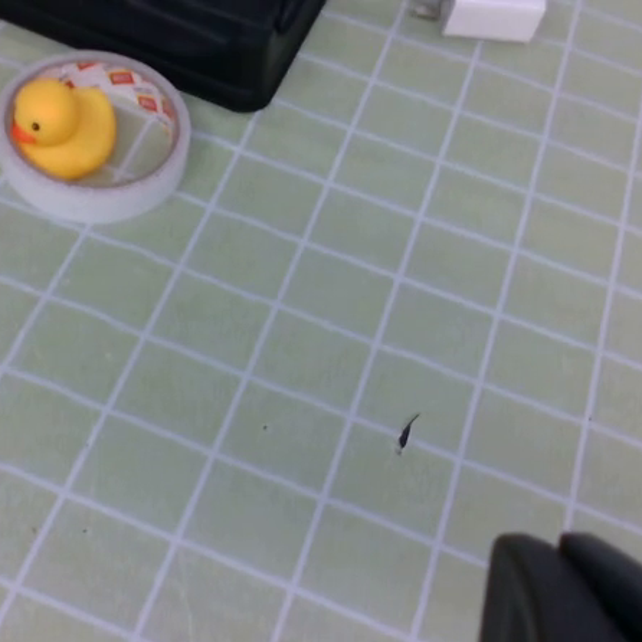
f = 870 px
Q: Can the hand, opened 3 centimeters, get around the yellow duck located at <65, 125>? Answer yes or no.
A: No
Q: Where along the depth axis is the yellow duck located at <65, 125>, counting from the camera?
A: 39.5 centimeters
